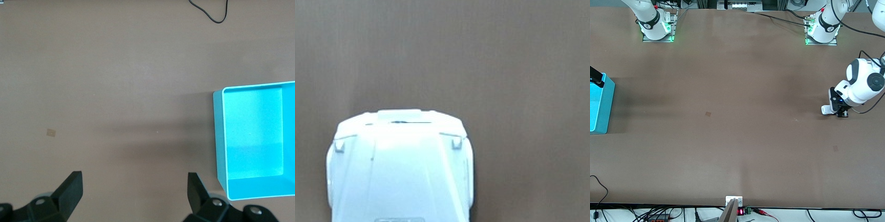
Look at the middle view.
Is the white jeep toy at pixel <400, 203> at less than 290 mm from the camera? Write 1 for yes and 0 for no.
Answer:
1
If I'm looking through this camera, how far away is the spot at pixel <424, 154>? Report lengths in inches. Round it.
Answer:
5
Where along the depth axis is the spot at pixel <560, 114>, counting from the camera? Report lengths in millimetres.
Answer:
165
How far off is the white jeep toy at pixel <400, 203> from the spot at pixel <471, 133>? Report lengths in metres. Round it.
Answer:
0.04
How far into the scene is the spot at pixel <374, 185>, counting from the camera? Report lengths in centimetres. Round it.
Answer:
13
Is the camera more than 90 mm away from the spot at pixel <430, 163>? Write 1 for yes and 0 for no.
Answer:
1
